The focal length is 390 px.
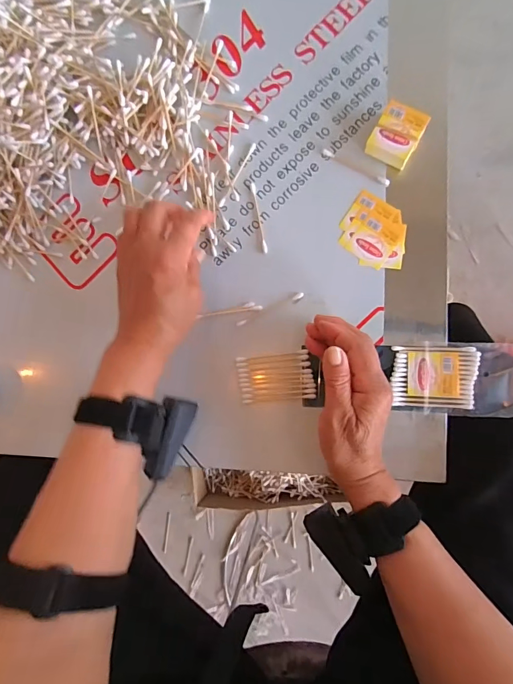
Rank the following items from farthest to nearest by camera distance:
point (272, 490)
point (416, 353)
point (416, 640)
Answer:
1. point (272, 490)
2. point (416, 353)
3. point (416, 640)

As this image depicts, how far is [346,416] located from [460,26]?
3.057 feet

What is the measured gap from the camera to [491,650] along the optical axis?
24.7cm

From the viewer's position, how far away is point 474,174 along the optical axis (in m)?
0.812

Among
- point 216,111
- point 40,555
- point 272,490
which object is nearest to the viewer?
point 40,555

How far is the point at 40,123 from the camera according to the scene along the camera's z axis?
1.246 feet

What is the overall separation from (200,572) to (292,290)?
0.711 metres

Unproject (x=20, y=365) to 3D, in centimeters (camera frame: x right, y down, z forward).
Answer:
(-25.8, 2.5, 42.1)

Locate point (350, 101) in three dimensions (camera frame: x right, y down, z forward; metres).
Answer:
(0.093, -0.238, 0.382)

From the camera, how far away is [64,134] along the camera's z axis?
39.4 centimetres

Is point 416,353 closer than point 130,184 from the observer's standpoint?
Yes

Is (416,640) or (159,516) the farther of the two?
(159,516)

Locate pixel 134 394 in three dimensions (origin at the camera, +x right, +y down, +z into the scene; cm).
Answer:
(-9.4, 4.1, 29.7)

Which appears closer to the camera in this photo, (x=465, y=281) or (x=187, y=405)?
(x=187, y=405)

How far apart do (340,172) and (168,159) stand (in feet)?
0.575

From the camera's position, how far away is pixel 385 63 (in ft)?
1.242

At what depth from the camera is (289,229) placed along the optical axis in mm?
384

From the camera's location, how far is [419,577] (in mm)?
280

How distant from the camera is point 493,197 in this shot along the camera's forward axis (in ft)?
2.644

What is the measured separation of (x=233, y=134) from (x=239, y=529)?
2.414 ft

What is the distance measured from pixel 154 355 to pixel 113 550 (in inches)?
5.46

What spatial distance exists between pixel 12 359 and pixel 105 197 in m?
0.202

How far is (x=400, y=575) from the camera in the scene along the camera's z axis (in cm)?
28.9
